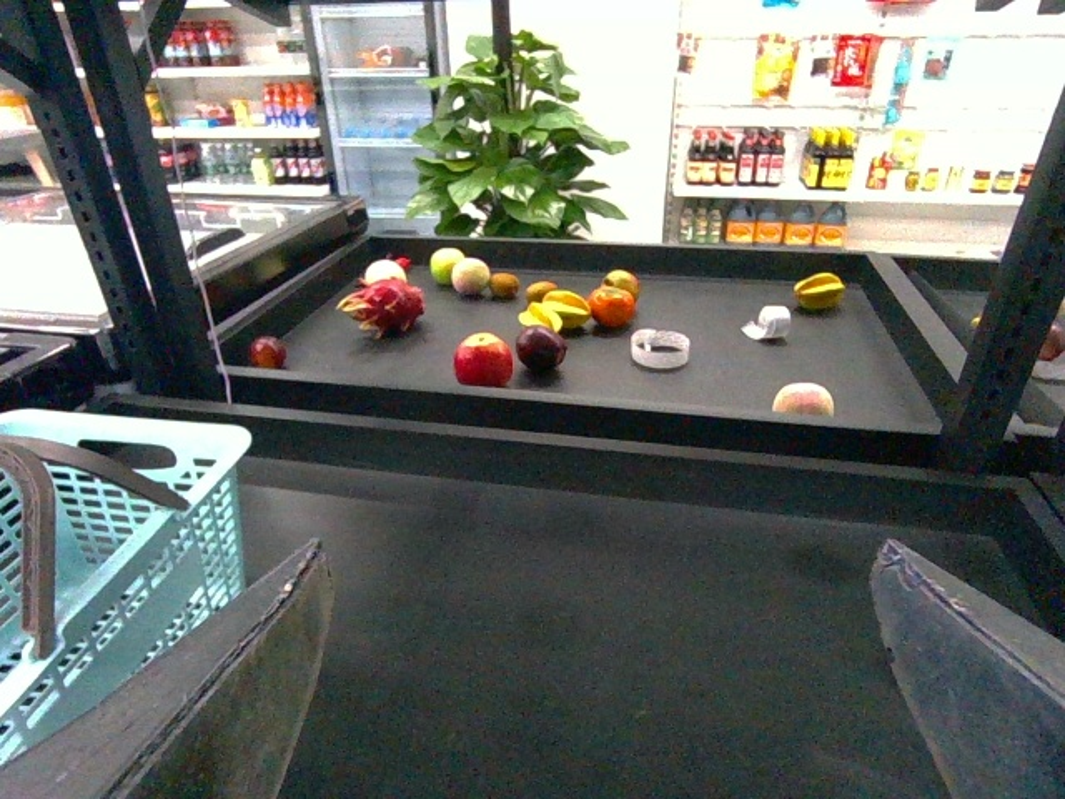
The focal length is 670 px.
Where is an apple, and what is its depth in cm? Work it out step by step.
Location: (483, 357)
Edges: (455, 360), (513, 360)
Size in the image = 513 - 455 = 58 px
True size ≈ 9.5 cm
Distance = focal length * true size / size in the image = 670 * 9.5 / 58 = 109.7 cm
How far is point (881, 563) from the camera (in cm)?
9.7
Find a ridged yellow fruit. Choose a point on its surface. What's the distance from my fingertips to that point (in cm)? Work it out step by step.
Where the fingertips would meet: pixel (585, 556), depth ≈ 10.0 cm
Ridged yellow fruit: pixel (819, 292), depth ≈ 129.7 cm
Forward = object depth - fingertip depth = 129.7 - 10.0 = 119.7 cm
Right of the fingertips ≈ 55.4 cm
Down from the fingertips ≈ -24.9 cm
Distance = sqrt(forward^2 + right^2 + down^2) = sqrt(119.7^2 + 55.4^2 + (-24.9)^2) = 134.2 cm
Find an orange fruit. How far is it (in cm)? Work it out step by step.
Location: (611, 303)
Edges: (589, 307), (634, 307)
Size in the image = 634 - 589 = 45 px
True size ≈ 8.6 cm
Distance = focal length * true size / size in the image = 670 * 8.6 / 45 = 128.0 cm
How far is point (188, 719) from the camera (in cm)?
6.7
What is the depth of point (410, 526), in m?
0.781
